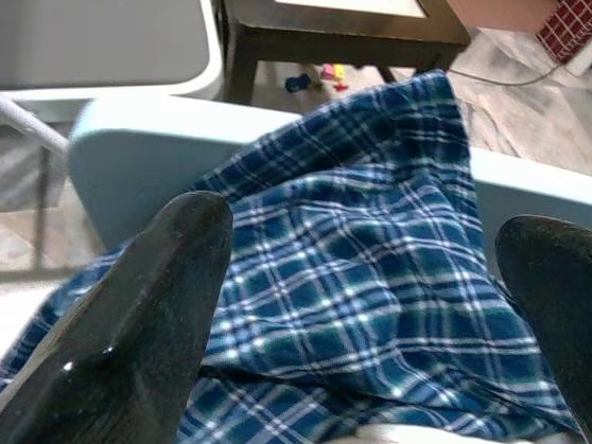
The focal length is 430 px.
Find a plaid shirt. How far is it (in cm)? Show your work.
Pixel: (350, 292)
Endpoints: (358, 95), (373, 422)
Size in the image = √((373 − 358)² + (422 − 95)²) = 327 px
Real size ≈ 13.5 cm
Distance from the camera = focal length × real size ÷ size in the image = 430 × 13.5 ÷ 327 = 17.8 cm
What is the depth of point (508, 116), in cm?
145.1
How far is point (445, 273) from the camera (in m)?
0.165
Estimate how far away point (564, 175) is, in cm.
29.0
